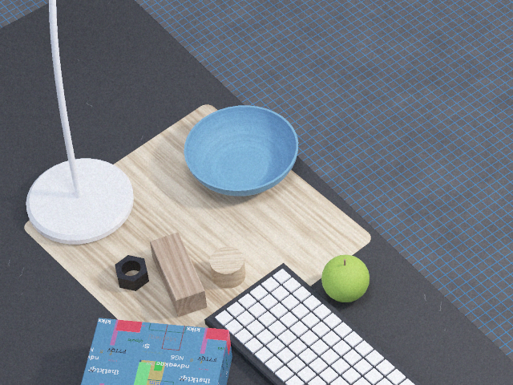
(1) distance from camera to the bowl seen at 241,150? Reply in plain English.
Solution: Depth: 2.35 metres.
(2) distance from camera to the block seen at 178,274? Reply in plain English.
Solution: Depth: 2.18 metres.
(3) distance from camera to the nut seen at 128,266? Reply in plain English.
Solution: Depth: 2.23 metres.
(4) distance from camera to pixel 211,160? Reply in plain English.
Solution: Depth: 2.34 metres.
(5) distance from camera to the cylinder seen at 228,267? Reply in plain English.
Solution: Depth: 2.19 metres.
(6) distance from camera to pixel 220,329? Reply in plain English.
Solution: Depth: 2.10 metres.
